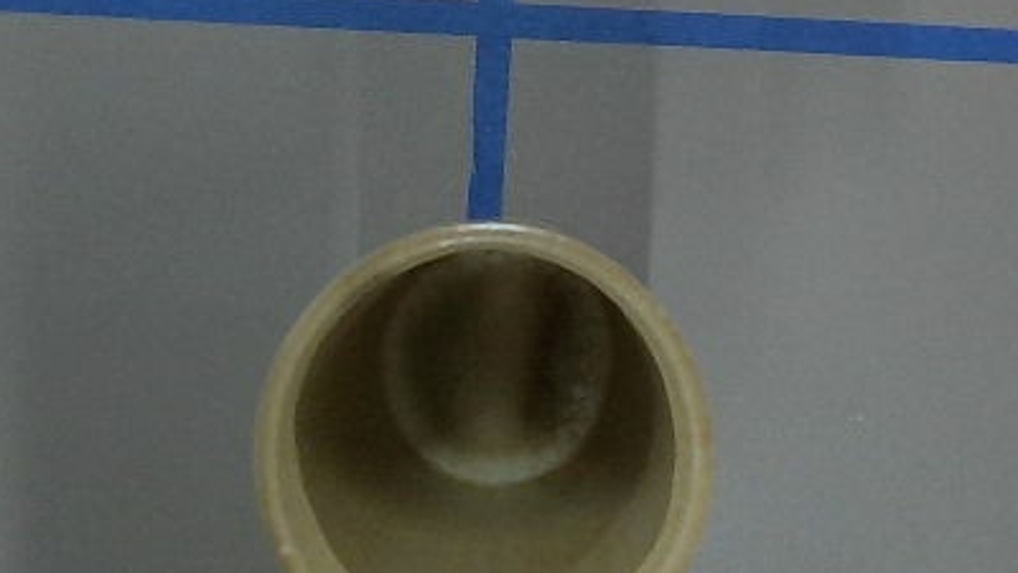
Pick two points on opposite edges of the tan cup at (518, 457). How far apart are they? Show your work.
Actual size ≈ 7.7 cm
Endpoints: (258, 457), (711, 457)
Apparent size = 711 − 258 = 453 px
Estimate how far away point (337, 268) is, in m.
0.34
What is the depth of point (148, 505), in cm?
33.3
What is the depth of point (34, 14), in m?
0.33
